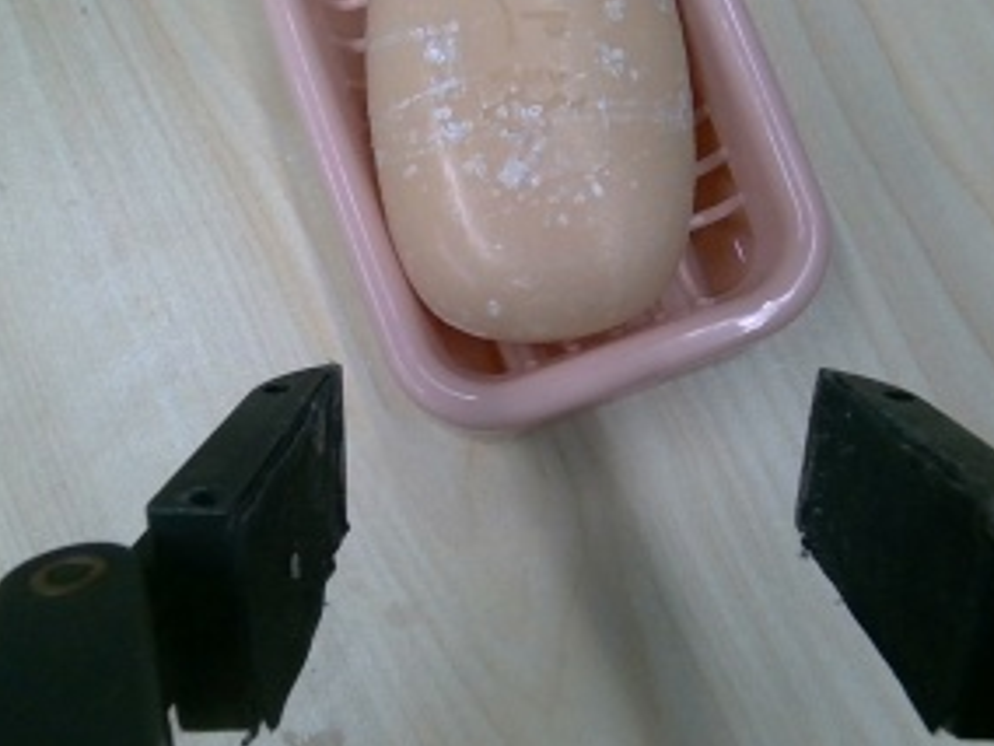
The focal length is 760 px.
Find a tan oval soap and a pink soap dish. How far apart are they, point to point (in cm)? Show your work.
Tan oval soap: at (530, 75), depth ≈ 12.8 cm
Pink soap dish: at (491, 387), depth ≈ 13.4 cm
Offset across the image ≈ 5.3 cm
Depth offset = 13.4 − 12.8 = 0.6 cm
Total distance = √(offset across the image² + depth offset²) = √(5.3² + 0.6²) = 5.3 cm
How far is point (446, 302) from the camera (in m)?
0.135
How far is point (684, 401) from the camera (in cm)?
16.7
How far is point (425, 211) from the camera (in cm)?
13.1
